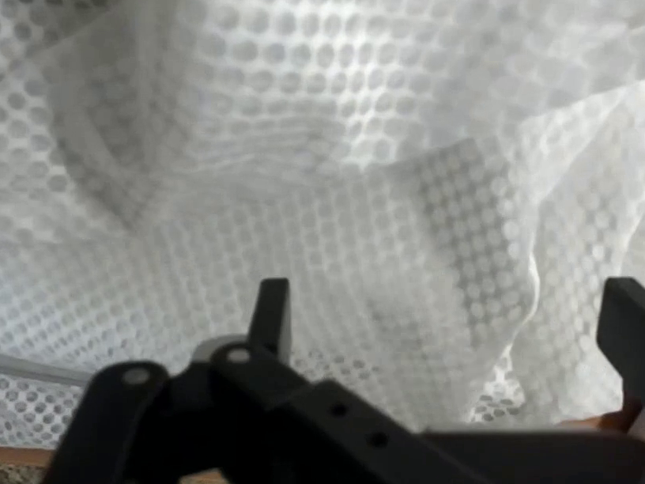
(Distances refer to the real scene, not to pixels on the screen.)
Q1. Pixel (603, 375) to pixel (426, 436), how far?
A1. 14.6 centimeters

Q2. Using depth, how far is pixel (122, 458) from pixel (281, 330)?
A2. 5.1 centimeters

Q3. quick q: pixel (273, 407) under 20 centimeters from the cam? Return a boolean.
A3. true

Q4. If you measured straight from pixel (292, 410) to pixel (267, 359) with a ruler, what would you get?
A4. 2.5 centimeters

